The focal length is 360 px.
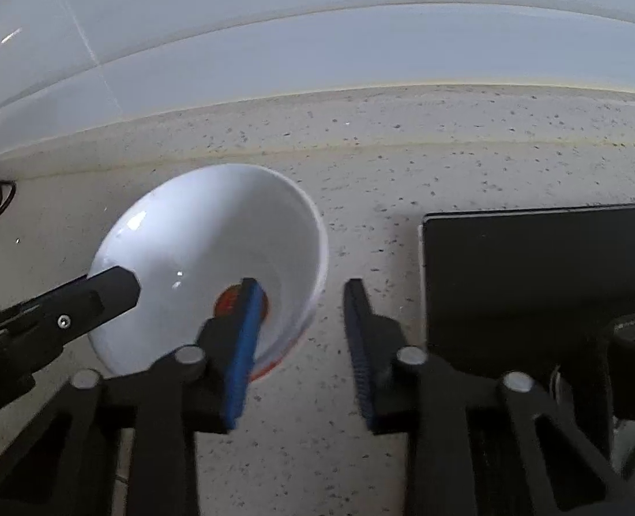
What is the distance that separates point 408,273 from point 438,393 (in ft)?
0.347

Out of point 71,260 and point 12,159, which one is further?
point 12,159

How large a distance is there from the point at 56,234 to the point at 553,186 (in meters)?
0.370

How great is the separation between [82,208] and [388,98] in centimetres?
25.5

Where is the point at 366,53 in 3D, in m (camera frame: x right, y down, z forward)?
(0.031, -0.120, 0.185)

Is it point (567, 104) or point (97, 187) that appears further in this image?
point (97, 187)

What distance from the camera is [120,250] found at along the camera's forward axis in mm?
146

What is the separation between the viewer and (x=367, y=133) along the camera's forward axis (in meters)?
0.227

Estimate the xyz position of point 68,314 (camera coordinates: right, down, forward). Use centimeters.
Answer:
(-8.5, 2.3, 10.1)

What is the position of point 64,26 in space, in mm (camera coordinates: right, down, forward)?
(-187, -161, 169)

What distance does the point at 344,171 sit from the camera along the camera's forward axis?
22.0 cm

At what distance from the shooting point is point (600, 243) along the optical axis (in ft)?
0.498

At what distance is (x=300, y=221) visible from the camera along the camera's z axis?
0.464 ft

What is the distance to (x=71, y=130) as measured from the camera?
258mm

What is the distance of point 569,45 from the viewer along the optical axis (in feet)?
0.492

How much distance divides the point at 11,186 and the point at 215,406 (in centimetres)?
42.8

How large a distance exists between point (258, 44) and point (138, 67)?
0.311ft

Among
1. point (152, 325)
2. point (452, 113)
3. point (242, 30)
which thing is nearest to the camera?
point (152, 325)

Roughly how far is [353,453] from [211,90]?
0.760ft

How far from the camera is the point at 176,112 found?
236 millimetres

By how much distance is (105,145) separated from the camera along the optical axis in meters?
0.260

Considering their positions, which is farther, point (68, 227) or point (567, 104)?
point (68, 227)

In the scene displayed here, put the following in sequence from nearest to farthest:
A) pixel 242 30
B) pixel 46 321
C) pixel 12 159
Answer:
1. pixel 46 321
2. pixel 242 30
3. pixel 12 159
